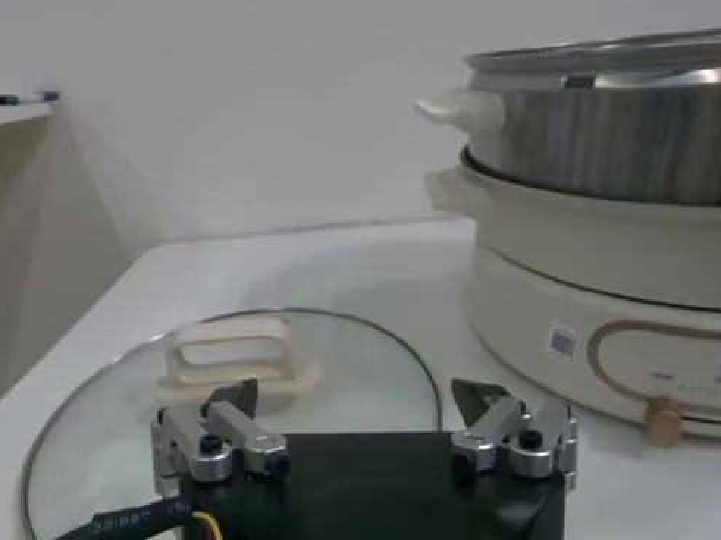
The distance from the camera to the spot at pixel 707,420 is 279 mm.
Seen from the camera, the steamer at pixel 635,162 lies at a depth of 245 mm.
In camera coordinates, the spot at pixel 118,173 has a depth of 653 mm.
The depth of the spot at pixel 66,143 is 633 mm.
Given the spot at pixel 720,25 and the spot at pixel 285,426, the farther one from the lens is the spot at pixel 720,25.
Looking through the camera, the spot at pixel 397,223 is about 693 mm away.
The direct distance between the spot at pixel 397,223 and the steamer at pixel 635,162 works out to 457 mm.
